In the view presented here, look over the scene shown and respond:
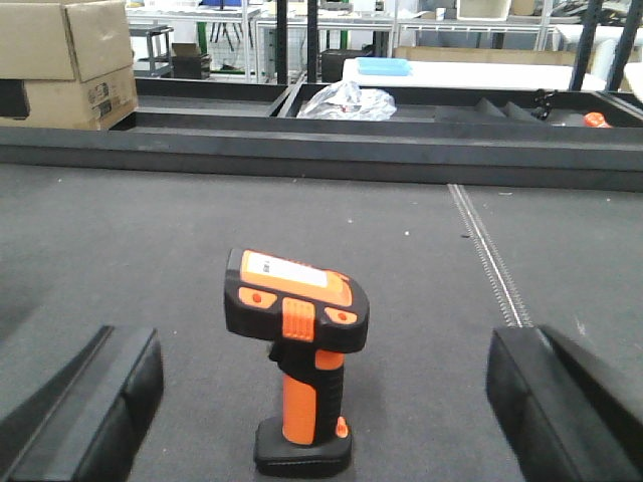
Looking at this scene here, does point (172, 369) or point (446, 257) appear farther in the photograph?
point (446, 257)

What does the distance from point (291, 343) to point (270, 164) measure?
2.156 feet

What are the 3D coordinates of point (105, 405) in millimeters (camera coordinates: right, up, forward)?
(-36, -31, 87)

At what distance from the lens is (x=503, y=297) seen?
61.7 centimetres

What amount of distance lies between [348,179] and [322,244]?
0.257 metres

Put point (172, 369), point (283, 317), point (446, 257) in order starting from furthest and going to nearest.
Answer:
point (446, 257)
point (172, 369)
point (283, 317)

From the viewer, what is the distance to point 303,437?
387 millimetres

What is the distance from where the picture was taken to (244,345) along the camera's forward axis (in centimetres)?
53.3

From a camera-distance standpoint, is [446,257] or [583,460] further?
[446,257]

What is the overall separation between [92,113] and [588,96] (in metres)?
1.644

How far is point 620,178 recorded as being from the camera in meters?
0.902

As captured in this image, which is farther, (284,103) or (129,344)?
(284,103)

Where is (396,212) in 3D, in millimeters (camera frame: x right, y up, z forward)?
(130, 23, 829)

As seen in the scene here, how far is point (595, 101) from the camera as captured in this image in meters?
1.772

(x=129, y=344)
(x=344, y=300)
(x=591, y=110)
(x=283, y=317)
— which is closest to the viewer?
(x=129, y=344)

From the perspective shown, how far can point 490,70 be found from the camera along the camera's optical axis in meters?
2.302

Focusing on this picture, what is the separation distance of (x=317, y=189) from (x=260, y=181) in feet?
0.375

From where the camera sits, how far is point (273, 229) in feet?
2.531

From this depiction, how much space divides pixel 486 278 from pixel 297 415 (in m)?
0.372

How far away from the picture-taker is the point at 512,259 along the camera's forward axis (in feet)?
2.285

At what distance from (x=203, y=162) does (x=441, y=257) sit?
502mm

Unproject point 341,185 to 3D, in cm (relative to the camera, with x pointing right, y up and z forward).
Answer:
(4.3, 7.7, 93.3)

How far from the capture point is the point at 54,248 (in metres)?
0.713
